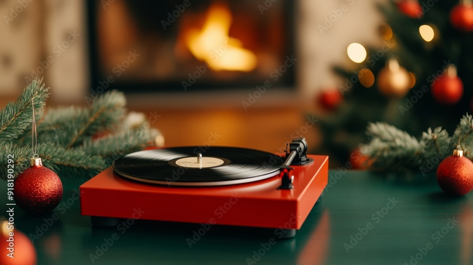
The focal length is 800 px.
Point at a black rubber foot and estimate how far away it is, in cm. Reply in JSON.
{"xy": [104, 221], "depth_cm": 131.7}
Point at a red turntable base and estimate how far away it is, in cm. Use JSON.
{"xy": [210, 200], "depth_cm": 124.6}
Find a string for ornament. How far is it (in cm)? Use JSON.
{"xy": [34, 133], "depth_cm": 166.5}
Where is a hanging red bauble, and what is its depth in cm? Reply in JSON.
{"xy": [38, 189], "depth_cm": 135.5}
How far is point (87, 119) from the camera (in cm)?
172.4
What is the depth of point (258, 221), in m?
1.236
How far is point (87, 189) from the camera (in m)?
1.290
